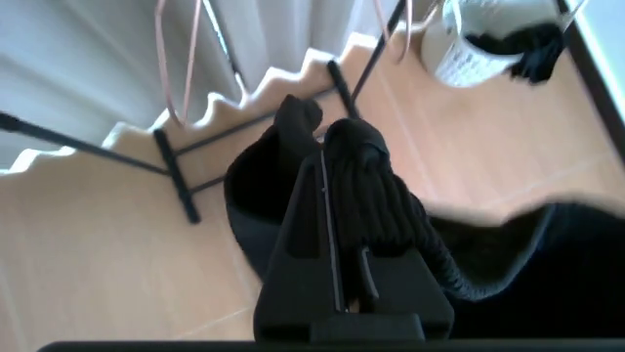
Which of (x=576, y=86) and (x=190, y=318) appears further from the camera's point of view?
(x=576, y=86)

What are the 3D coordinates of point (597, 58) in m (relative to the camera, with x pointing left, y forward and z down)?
(-1.194, 1.320, -0.484)

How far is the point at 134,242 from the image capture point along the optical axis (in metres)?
1.230

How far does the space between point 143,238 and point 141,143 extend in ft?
1.233

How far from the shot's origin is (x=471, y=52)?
3.481 feet

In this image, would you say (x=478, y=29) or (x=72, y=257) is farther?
(x=478, y=29)

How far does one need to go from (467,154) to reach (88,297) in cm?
159.6

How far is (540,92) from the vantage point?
54.75 inches

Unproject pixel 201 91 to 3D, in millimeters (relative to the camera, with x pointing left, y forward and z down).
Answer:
(403, 1189, -311)

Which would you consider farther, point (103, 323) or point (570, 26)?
point (570, 26)

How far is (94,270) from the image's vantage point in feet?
3.964

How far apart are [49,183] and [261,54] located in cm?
97.9

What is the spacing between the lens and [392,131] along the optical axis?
1.332m

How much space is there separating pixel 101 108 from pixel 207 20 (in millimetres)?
530

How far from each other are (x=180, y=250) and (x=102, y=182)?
415 mm

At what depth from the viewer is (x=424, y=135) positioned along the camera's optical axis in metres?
1.336

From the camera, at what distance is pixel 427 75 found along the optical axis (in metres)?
1.372

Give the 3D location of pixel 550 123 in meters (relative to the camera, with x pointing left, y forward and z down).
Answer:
(-1.039, 1.371, -0.221)

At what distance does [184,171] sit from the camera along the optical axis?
1.265 m

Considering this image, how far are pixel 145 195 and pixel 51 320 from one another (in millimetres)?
562

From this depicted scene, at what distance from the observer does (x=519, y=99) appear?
1.379 m
